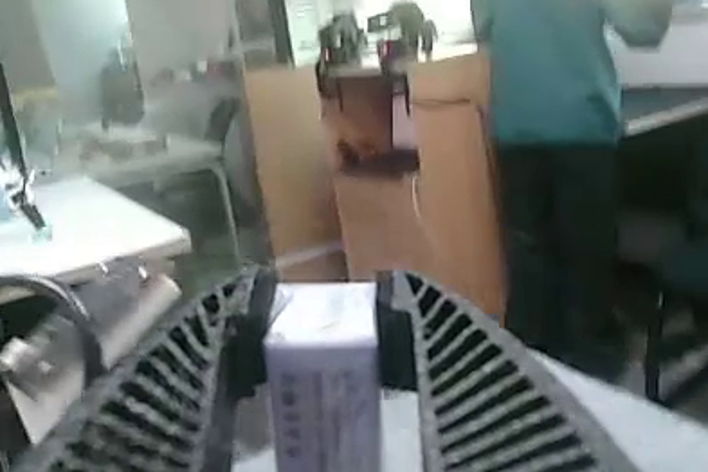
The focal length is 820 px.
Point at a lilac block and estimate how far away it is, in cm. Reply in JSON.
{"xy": [326, 408], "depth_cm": 12.2}
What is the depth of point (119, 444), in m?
0.09
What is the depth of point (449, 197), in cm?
205.2
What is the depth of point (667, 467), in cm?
65.4
